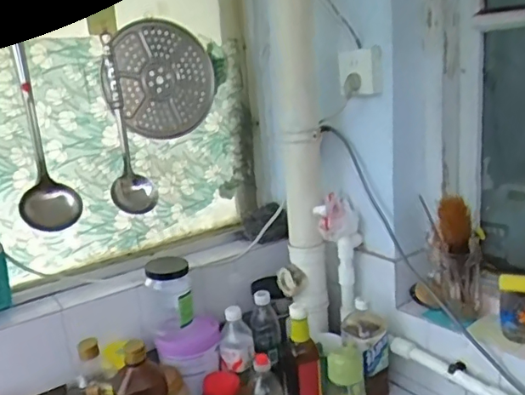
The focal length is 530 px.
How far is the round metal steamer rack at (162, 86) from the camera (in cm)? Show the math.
Edge pixels: (162, 19), (162, 139)
Actual size ~ 25.8 cm
Size in pixels = 139 - 19 = 120 px
Distance from the camera = focal length * actual size / size in pixels = 530 * 25.8 / 120 = 114.0 cm
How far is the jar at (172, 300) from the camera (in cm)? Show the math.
Edge pixels: (163, 256), (173, 329)
Actual size ~ 15.0 cm
Size in pixels = sqrt((173 - 163)**2 + (329 - 256)**2) = 74 px
Distance from the camera = focal length * actual size / size in pixels = 530 * 15.0 / 74 = 107.4 cm
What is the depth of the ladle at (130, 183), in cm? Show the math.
Edge pixels: (100, 35), (152, 209)
Actual size ~ 36.9 cm
Size in pixels = sqrt((152 - 100)**2 + (209 - 35)**2) = 182 px
Distance from the camera = focal length * actual size / size in pixels = 530 * 36.9 / 182 = 107.5 cm
